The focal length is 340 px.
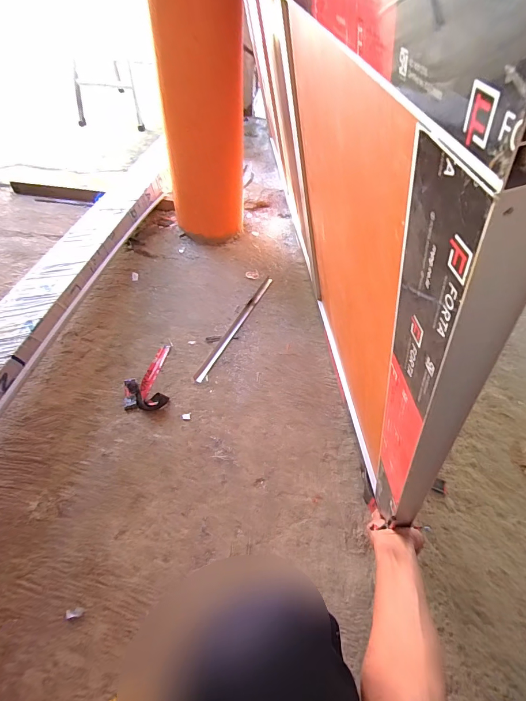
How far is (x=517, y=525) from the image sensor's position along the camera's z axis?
0.714 metres

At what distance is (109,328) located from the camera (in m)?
1.048

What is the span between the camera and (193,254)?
4.383 feet

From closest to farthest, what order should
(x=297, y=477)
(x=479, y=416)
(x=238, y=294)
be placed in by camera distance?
(x=297, y=477) → (x=479, y=416) → (x=238, y=294)

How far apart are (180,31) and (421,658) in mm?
1361

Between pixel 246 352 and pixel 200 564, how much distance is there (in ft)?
1.833

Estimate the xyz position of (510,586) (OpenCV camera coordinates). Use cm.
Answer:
(48.1, 46.0, 62.7)

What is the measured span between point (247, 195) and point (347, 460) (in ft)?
4.245

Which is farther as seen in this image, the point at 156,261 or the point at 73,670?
the point at 156,261

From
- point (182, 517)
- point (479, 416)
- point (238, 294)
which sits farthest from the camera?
point (238, 294)

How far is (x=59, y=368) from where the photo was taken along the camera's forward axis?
929 mm

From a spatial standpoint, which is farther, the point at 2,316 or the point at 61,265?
the point at 61,265

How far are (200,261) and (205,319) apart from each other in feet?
1.067

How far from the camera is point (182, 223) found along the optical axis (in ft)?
4.461

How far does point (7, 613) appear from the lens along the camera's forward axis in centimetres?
57.0

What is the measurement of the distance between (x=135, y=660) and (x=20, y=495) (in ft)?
1.304

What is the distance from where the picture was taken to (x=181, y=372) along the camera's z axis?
3.130 feet

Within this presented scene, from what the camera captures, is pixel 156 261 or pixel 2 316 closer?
pixel 2 316

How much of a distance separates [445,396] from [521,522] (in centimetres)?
73.6

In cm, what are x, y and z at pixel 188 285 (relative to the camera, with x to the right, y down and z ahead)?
(-26.2, -22.2, 121.8)

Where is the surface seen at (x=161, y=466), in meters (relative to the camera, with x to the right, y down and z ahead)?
(-0.230, 0.263, 0.762)

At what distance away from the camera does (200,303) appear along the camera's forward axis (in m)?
1.151

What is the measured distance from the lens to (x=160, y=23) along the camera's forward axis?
939 millimetres
